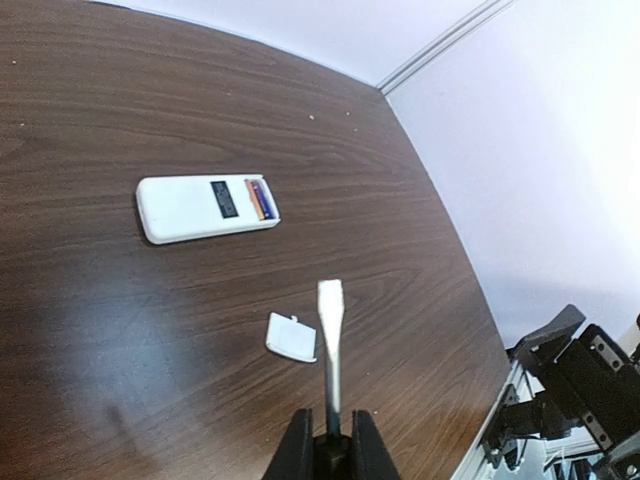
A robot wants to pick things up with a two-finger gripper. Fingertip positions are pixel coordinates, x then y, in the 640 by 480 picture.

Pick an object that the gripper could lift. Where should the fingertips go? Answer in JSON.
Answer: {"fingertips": [[197, 173], [223, 248]]}

